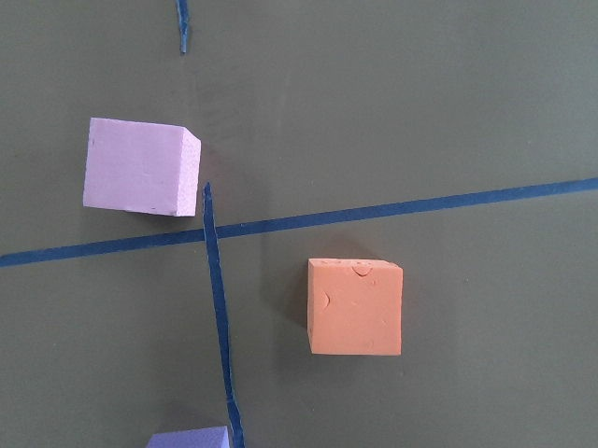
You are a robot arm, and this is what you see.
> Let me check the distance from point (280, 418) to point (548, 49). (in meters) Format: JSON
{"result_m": 0.371}
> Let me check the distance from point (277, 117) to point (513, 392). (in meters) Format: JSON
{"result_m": 0.297}
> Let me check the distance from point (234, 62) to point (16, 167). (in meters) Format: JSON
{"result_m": 0.191}
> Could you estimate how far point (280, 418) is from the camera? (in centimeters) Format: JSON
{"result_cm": 35.0}
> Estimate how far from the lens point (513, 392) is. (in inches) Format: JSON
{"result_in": 14.1}
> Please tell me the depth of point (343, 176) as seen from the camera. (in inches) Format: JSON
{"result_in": 13.8}
